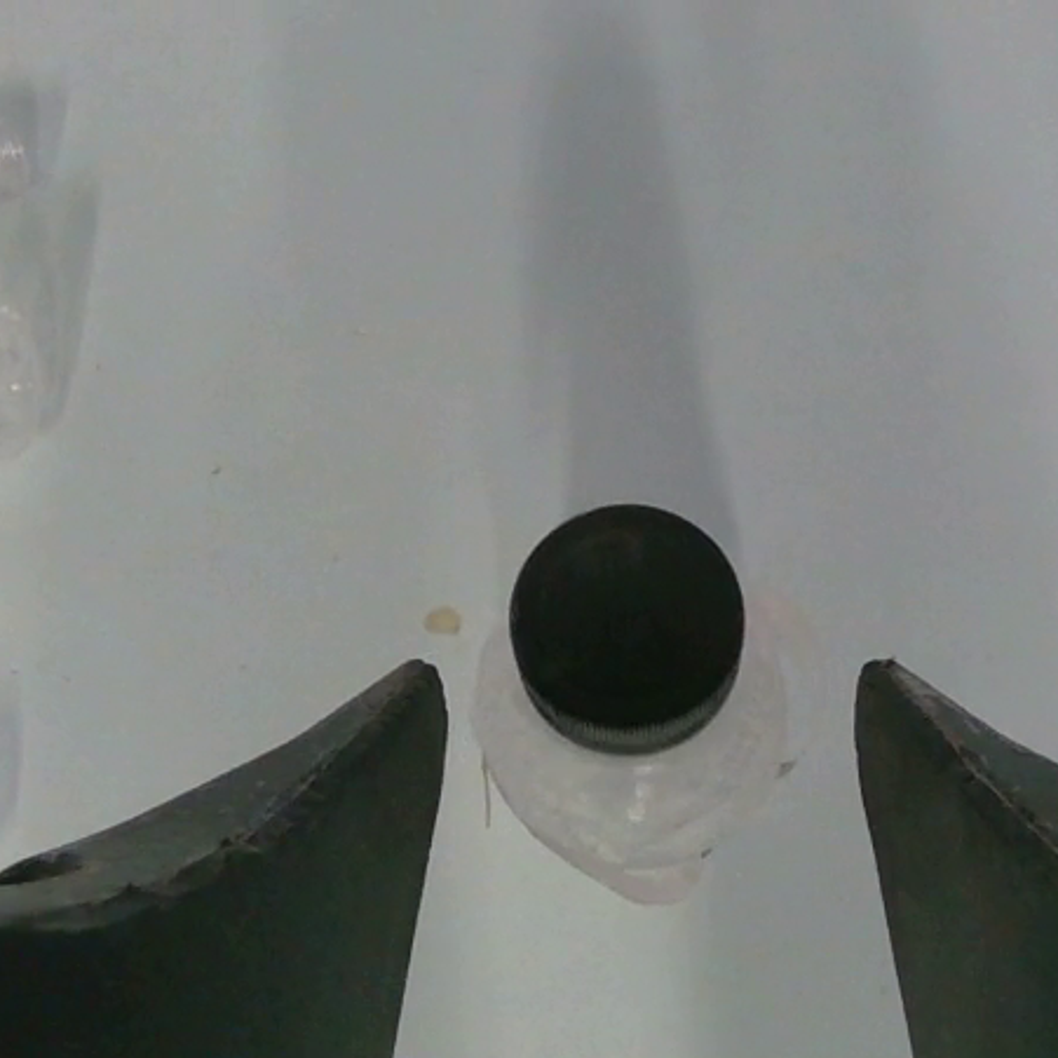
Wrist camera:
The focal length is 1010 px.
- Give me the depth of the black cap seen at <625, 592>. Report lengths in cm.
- Close to 12.3 cm.
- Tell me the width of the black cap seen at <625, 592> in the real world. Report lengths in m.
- About 0.029 m.
